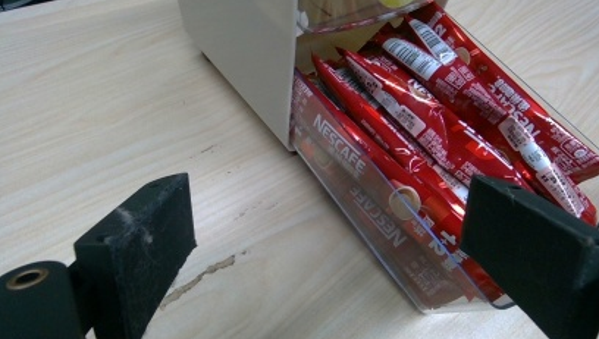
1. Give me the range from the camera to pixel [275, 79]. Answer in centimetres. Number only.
17.7
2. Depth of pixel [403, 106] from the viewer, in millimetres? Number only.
163
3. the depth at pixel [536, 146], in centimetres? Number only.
15.3
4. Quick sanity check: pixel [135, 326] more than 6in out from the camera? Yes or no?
no
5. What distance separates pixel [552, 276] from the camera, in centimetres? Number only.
6.8
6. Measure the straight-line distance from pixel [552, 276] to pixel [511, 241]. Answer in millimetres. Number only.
12
